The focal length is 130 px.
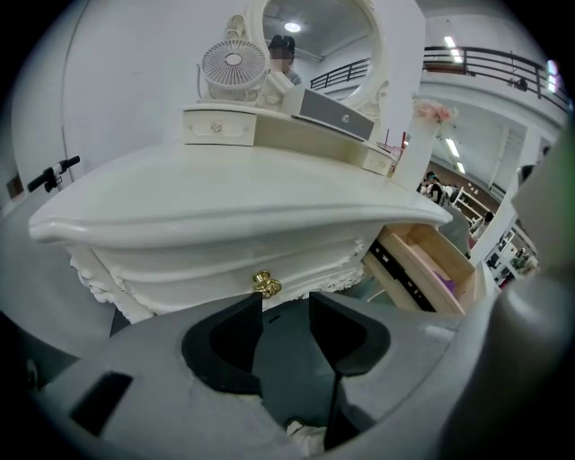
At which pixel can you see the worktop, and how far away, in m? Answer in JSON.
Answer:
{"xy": [233, 193], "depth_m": 0.090}

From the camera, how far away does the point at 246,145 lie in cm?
29.6

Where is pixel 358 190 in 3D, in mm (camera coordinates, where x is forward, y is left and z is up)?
(166, -94, 49)

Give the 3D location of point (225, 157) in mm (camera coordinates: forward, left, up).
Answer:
(158, 82, 92)

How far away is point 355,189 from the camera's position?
170 mm

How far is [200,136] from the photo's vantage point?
0.242 meters

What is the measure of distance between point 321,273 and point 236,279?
0.457 feet

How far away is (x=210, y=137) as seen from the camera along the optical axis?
0.251 meters

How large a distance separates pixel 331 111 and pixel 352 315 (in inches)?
15.11

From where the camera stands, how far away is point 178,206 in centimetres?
6.8

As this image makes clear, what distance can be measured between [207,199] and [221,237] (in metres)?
0.028

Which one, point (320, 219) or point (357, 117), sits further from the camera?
point (357, 117)

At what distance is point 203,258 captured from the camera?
9.0cm

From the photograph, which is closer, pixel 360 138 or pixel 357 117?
pixel 357 117

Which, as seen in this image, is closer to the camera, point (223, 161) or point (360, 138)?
point (223, 161)

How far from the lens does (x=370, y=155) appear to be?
0.414m

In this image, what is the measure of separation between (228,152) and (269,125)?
0.683 ft

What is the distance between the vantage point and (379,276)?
8.74 inches

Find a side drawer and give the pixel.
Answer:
(423, 269)
